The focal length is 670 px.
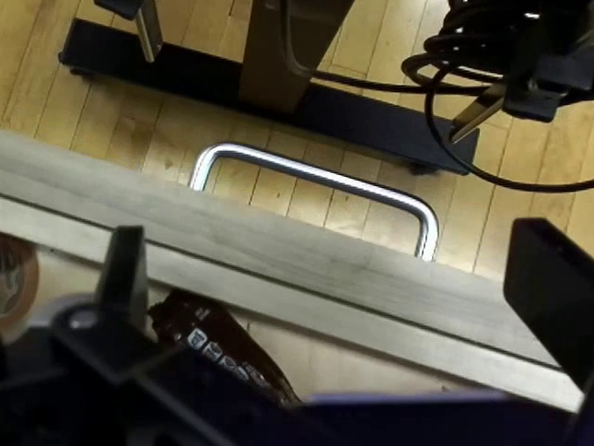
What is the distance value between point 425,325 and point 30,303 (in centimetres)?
18.7

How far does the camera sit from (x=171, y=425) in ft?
0.285

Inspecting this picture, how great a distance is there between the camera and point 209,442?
81 mm

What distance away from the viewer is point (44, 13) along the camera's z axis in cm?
99.7

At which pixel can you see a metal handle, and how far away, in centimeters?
[320,174], 29.6 centimeters

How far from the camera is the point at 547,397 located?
0.242 m

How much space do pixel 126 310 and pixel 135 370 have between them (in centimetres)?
2.3

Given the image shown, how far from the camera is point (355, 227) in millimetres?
1049

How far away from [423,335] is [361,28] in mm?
914

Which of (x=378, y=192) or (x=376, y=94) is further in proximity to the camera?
(x=376, y=94)

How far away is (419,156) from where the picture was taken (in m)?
1.011

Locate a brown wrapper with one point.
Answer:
[217, 342]

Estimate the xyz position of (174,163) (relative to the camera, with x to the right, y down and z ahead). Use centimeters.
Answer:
(-18.7, -9.0, 100.9)

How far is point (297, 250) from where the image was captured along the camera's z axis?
218mm

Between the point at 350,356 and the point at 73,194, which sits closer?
the point at 73,194

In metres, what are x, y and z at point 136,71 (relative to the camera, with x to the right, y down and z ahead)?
(-0.237, -0.225, 0.963)

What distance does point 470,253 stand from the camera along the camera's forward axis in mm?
1089

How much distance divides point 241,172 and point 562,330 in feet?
2.953

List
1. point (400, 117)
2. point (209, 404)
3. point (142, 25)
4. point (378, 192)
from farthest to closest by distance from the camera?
1. point (400, 117)
2. point (142, 25)
3. point (378, 192)
4. point (209, 404)
